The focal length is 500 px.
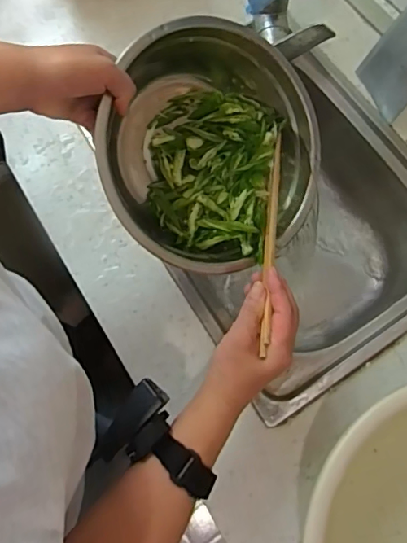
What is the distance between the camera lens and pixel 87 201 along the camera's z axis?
62.7 cm

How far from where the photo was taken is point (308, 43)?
0.583 metres

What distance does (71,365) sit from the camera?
329 millimetres

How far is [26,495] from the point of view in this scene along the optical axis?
0.261m

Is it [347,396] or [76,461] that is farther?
[347,396]

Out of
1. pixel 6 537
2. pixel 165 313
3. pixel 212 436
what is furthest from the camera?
pixel 165 313

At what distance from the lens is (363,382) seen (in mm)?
562

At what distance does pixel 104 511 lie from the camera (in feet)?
1.374

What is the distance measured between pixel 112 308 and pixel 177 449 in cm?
20.0

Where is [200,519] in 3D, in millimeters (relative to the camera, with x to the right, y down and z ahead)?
(-3, 579, 1278)

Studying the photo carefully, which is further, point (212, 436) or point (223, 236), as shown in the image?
point (223, 236)

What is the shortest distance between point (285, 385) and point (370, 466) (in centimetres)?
11.3

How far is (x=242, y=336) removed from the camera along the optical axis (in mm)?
469

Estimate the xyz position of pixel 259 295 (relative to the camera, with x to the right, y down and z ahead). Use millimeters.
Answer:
(54, 20, 478)

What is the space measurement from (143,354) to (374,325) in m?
0.266

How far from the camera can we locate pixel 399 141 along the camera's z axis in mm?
623

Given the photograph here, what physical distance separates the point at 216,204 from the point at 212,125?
93 mm

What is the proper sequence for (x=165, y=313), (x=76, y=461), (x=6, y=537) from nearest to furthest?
(x=6, y=537) → (x=76, y=461) → (x=165, y=313)

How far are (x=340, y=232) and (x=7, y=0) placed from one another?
625mm

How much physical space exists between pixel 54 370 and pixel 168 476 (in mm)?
182

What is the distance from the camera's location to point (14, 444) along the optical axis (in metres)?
0.261

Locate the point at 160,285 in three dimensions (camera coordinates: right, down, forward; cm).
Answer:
(-4.9, 1.3, 59.6)
